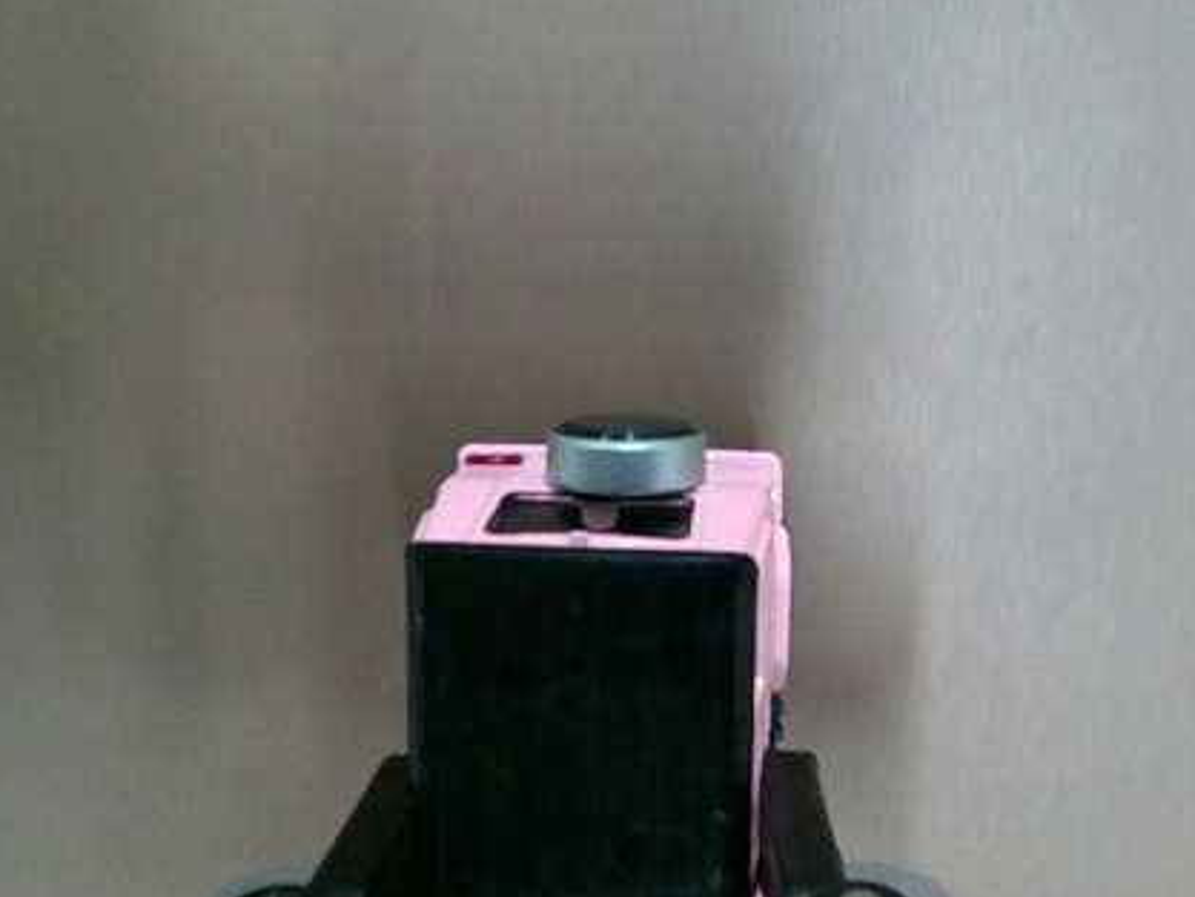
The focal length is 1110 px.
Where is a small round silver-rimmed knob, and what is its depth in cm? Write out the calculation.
Location: (603, 457)
Edge pixels: (548, 457), (703, 457)
Size in pixels = 703 - 548 = 155 px
Real size ≈ 1.9 cm
Distance from the camera = focal length * real size / size in pixels = 1110 * 1.9 / 155 = 13.6 cm
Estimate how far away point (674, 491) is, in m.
0.14
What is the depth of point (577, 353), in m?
0.17
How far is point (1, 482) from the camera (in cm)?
18.2
